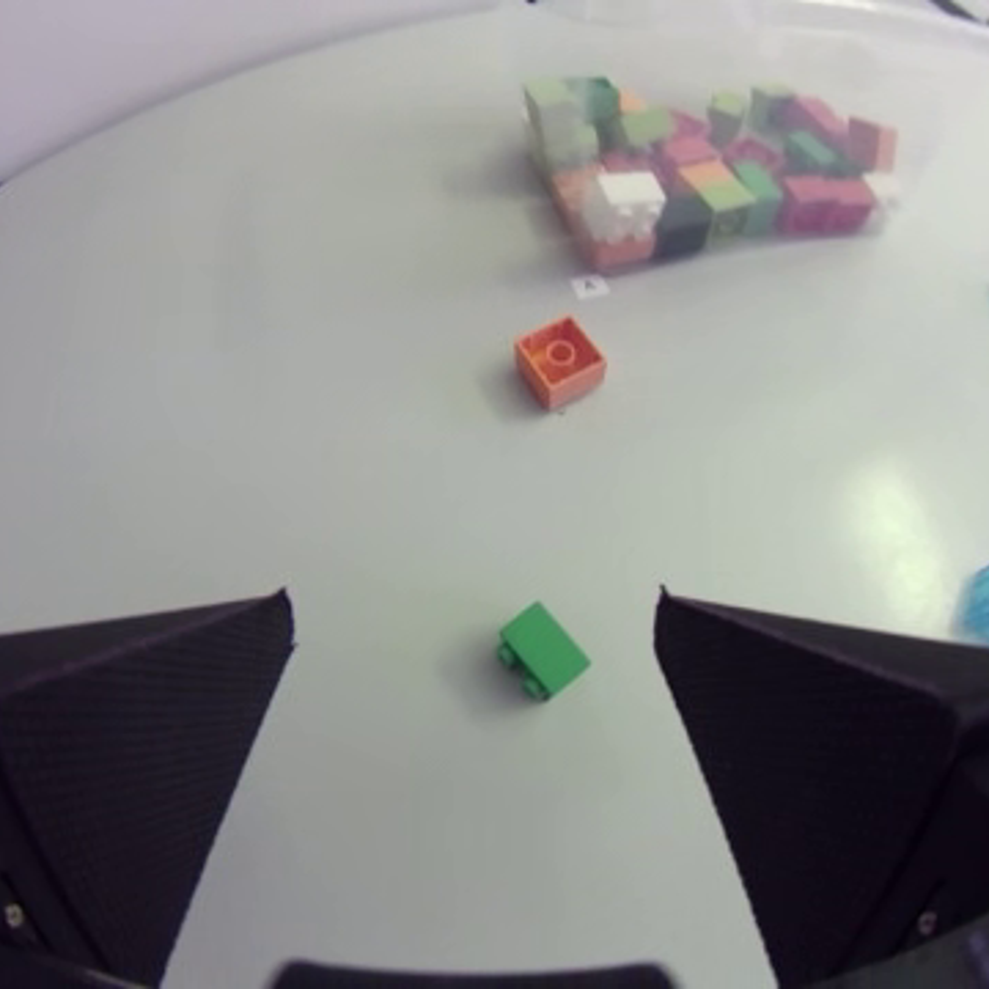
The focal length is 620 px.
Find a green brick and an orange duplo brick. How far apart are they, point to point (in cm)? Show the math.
Green brick: at (537, 646), depth ~ 21.7 cm
Orange duplo brick: at (561, 366), depth ~ 28.2 cm
Difference across the image ~ 11.1 cm
Depth difference = 28.2 - 21.7 = 6.5 cm
Total distance = sqrt(difference across the image**2 + depth difference**2) = sqrt(11.1**2 + 6.5**2) = 12.9 cm
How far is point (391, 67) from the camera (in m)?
0.454
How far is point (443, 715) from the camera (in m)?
0.238
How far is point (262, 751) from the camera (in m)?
0.235
